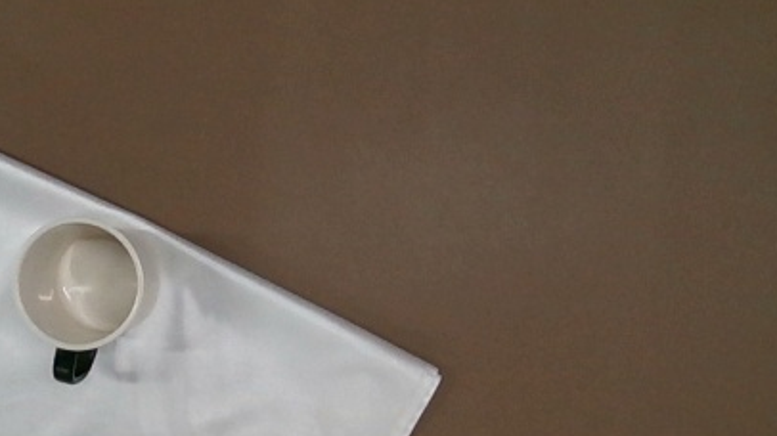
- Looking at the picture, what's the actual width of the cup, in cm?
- 9.7cm
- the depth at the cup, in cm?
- 60.7cm
